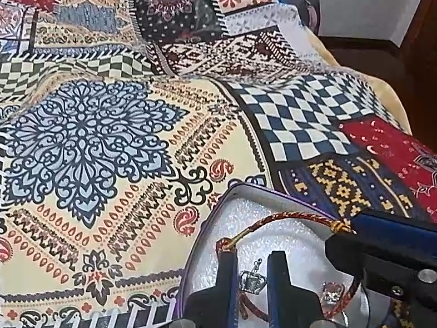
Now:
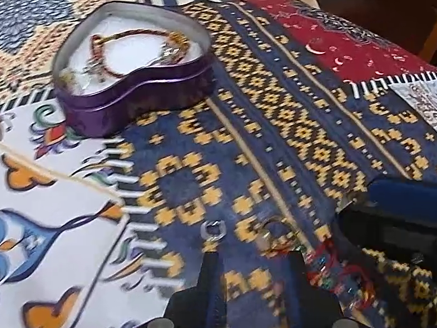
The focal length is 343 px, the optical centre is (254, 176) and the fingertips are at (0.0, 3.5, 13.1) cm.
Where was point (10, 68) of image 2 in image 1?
[87, 252]
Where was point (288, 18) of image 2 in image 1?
[424, 187]
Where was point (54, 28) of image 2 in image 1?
[146, 189]
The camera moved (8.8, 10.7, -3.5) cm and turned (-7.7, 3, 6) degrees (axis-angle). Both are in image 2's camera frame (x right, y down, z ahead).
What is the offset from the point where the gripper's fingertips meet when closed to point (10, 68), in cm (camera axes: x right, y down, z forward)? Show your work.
Match in image 1: (87, 252)
Lens distortion: too large to triangulate
Estimated depth ≈ 19.6 cm
Right of the camera ≈ -18.1 cm
Down from the camera ≈ -8.0 cm
From the fingertips = (right, down, depth) − fingertips = (-18.1, -8.0, 19.6) − (0.0, 3.5, 13.1) = (-18.1, -11.5, 6.5) cm
Between the fingers? no
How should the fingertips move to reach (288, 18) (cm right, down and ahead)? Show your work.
Match in image 1: (424, 187)
Lens distortion: too large to triangulate
Estimated depth ≈ 27.4 cm
Right of the camera ≈ 3.0 cm
Down from the camera ≈ -13.7 cm
From the fingertips = (right, down, depth) − fingertips = (3.0, -13.7, 27.4) − (0.0, 3.5, 13.1) = (3.0, -17.2, 14.3) cm
Between the fingers? no
